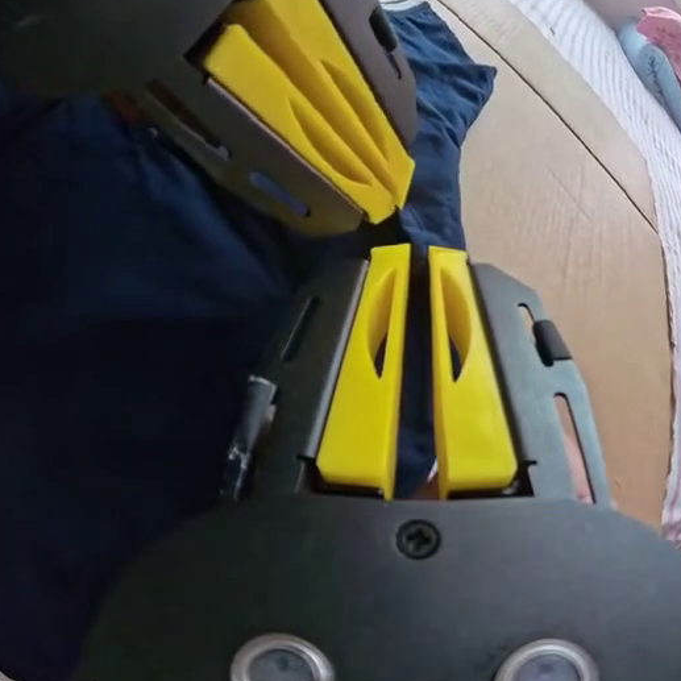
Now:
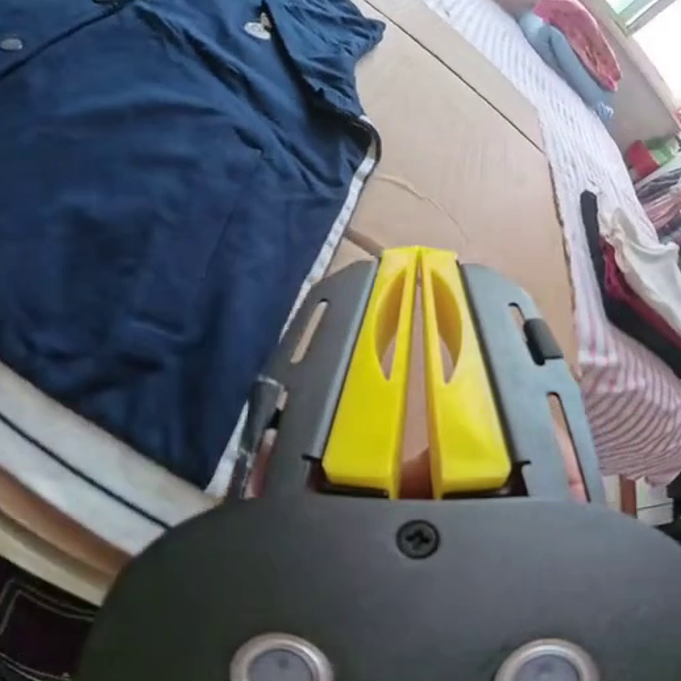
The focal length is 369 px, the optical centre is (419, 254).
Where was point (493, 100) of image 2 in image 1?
[610, 166]
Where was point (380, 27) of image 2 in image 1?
[488, 77]
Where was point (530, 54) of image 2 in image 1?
[631, 78]
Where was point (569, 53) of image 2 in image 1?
[672, 79]
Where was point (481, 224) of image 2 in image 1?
[595, 395]
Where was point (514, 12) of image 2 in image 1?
[615, 26]
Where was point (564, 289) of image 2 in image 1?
[664, 447]
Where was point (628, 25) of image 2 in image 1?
out of view
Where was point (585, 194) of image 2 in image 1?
out of view
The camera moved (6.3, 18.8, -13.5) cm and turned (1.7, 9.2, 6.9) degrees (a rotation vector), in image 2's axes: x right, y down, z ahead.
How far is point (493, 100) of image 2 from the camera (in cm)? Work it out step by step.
Same point in image 1: (610, 166)
Lens distortion: too large to triangulate
Depth ≈ 85.7 cm
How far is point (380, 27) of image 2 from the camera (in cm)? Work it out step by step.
Same point in image 1: (488, 77)
Lens distortion: too large to triangulate
Depth ≈ 58.6 cm
